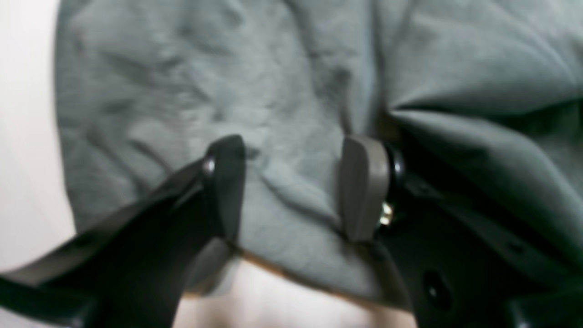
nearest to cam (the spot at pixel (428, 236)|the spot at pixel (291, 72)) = the spot at pixel (428, 236)
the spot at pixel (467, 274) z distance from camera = 0.06 m
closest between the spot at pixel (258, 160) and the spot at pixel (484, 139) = the spot at pixel (484, 139)
